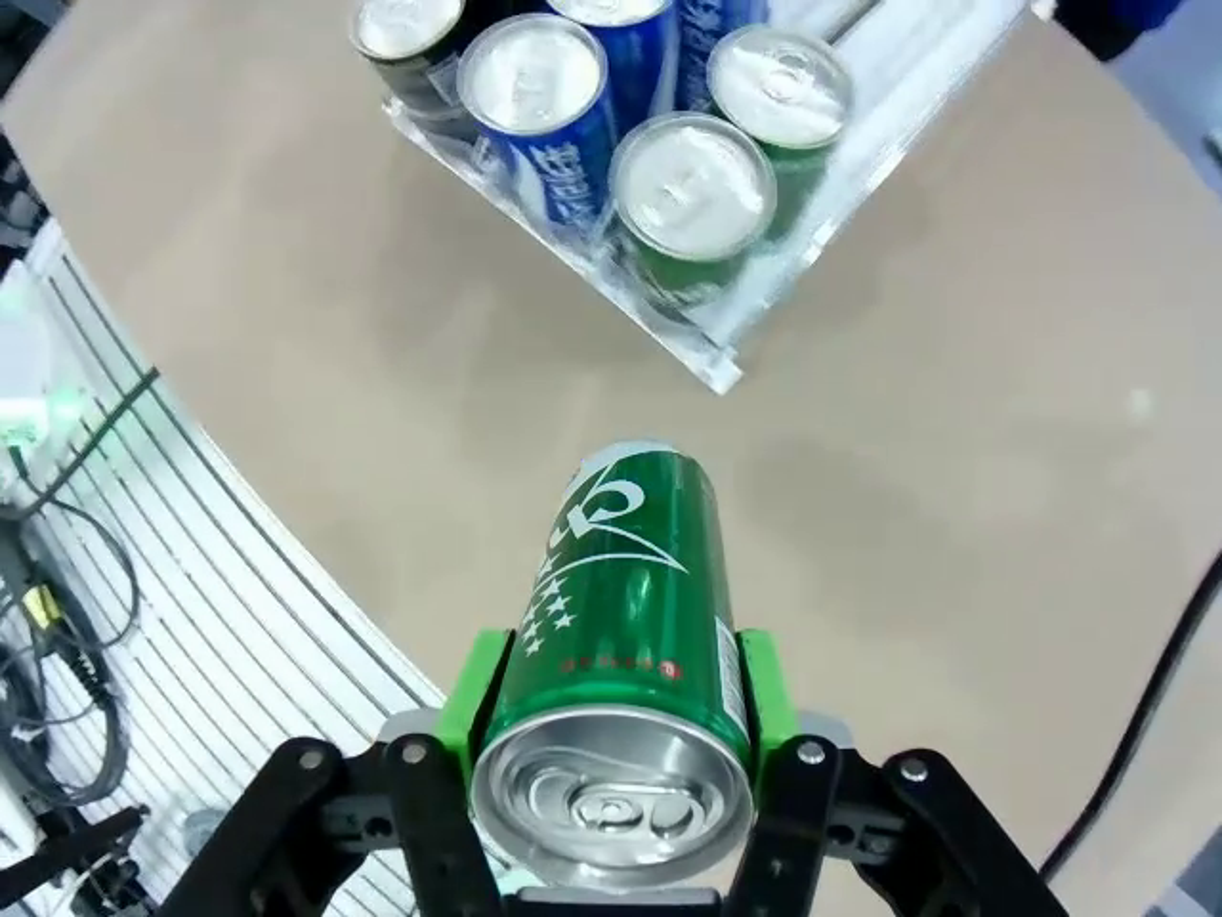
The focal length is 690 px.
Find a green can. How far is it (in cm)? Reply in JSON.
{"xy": [608, 782], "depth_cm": 10.2}
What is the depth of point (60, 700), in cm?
54.2
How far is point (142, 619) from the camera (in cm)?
53.0
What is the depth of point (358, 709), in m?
0.51
